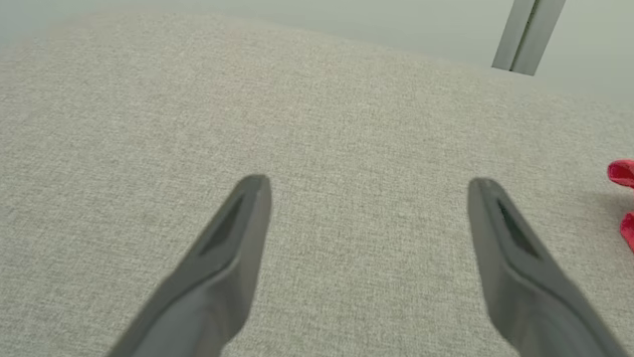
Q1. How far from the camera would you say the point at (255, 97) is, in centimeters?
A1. I'd say 36.3 cm.

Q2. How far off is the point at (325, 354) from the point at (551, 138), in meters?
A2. I'd say 0.259 m.

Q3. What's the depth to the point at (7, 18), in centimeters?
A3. 90.5 cm.

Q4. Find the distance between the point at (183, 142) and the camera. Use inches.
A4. Depth: 12.1 in.

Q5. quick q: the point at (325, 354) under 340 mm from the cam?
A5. yes

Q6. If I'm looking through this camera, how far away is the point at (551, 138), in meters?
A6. 0.366 m from the camera.

